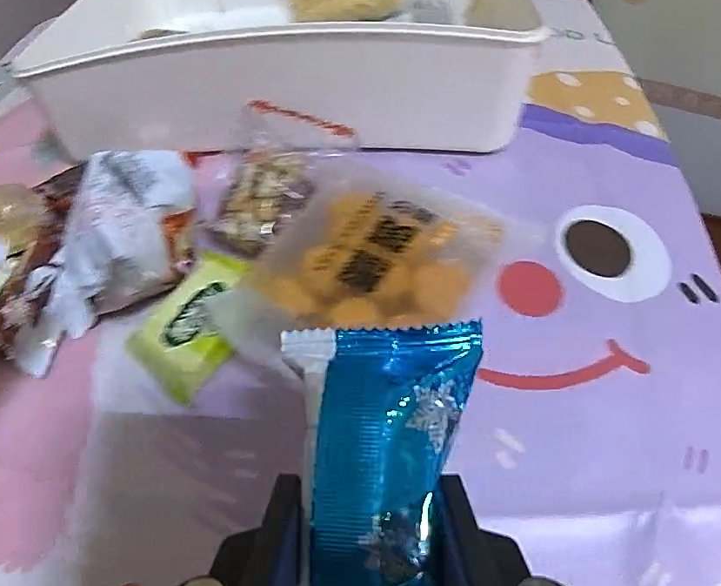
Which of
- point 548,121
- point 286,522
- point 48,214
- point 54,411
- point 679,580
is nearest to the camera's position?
point 286,522

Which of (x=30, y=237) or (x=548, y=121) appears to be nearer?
(x=30, y=237)

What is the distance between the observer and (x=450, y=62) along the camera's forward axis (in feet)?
0.820

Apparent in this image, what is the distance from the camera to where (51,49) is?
0.960 ft

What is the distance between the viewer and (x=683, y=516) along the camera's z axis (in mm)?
177

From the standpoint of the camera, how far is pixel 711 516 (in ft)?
0.574

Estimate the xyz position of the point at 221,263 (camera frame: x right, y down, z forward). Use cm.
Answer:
(-6.6, -1.5, 24.6)

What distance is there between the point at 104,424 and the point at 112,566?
6.5 centimetres

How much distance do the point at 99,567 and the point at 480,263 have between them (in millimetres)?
201

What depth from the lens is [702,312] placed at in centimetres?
23.6

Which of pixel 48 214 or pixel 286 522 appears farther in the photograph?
pixel 48 214

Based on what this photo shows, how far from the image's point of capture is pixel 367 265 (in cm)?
20.3

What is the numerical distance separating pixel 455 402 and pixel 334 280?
10.1cm

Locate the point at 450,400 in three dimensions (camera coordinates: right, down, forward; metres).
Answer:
(0.019, 0.023, 0.111)

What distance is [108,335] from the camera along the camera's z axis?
24.4cm

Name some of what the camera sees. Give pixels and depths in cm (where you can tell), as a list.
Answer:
- crumpled white bag (127,221): 20.2 cm
- green sachet (191,318): 21.9 cm
- blue foil packet (392,447): 10.3 cm
- clear nut bag (264,196)

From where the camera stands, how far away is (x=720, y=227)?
3.879ft

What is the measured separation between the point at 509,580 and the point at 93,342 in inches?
9.10
